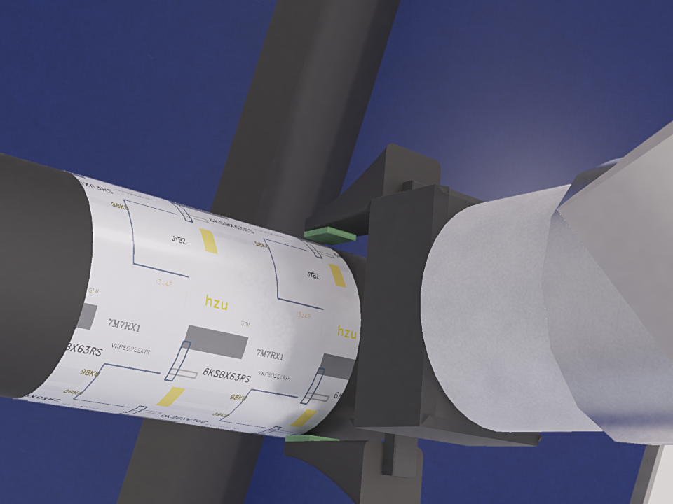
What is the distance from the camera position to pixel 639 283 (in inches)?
10.28

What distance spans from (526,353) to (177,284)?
0.117 meters

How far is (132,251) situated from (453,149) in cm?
124.3

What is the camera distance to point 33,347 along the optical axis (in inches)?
13.30

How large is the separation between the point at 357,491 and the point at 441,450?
1.187 m

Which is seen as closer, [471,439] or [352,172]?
[471,439]

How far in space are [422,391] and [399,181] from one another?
0.091 m

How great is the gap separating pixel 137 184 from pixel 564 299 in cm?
131.8

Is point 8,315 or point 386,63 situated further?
point 386,63

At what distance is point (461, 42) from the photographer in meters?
1.580

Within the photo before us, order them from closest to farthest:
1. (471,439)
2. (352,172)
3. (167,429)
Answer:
1. (471,439)
2. (167,429)
3. (352,172)

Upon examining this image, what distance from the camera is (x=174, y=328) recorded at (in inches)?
14.25

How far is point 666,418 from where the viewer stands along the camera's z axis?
28.8 cm

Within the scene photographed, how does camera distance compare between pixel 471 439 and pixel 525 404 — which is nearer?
pixel 525 404

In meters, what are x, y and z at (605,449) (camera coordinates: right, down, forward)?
(0.365, 0.269, 1.539)

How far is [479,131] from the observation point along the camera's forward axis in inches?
61.84

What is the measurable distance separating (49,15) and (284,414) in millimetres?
1295

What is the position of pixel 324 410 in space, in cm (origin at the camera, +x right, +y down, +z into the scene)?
(-0.4, 5.8, 41.3)

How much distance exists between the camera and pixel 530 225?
0.317 meters

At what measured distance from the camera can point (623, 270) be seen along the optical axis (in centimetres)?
26.4

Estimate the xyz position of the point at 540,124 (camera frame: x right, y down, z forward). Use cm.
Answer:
(28.3, -17.7, 157.2)

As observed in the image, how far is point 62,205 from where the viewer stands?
345mm

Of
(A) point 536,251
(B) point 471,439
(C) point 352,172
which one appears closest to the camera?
(A) point 536,251
